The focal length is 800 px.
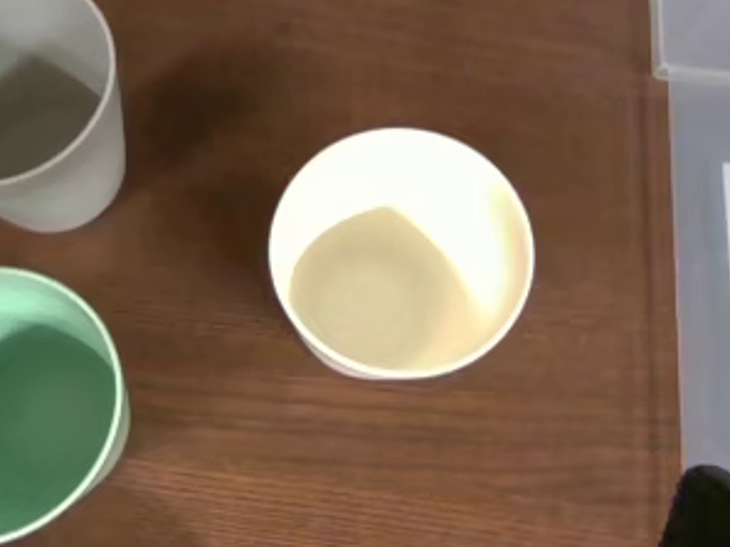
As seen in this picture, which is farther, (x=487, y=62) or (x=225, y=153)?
(x=487, y=62)

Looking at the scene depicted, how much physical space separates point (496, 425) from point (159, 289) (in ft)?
0.459

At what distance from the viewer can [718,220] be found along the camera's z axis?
344mm

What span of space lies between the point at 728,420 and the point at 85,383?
0.245 meters

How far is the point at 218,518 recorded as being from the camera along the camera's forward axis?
0.957 feet

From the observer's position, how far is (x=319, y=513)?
0.296m

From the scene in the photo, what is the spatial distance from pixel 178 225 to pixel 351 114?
0.087 meters

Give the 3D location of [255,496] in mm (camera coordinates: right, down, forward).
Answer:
(-41, 81, 295)

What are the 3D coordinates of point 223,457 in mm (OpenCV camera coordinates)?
(-53, 68, 297)

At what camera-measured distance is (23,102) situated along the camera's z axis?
12.15 inches

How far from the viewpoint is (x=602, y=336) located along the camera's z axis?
326 mm

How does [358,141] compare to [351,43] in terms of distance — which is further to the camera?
[351,43]

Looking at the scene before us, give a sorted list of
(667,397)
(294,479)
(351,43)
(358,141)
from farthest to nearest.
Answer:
(351,43), (667,397), (294,479), (358,141)

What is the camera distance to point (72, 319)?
0.814 feet

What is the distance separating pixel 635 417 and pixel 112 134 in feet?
0.724

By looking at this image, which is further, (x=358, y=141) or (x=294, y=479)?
(x=294, y=479)

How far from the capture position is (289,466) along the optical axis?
0.299 meters

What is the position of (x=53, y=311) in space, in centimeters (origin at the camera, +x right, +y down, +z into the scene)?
(-10.1, 1.2, 25.2)

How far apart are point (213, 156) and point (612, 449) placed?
19.4 centimetres

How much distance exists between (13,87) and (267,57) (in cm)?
10.6

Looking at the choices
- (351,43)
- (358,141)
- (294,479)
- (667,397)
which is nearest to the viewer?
(358,141)

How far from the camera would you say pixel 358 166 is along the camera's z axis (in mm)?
254

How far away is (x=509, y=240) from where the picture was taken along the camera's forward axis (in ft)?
0.820
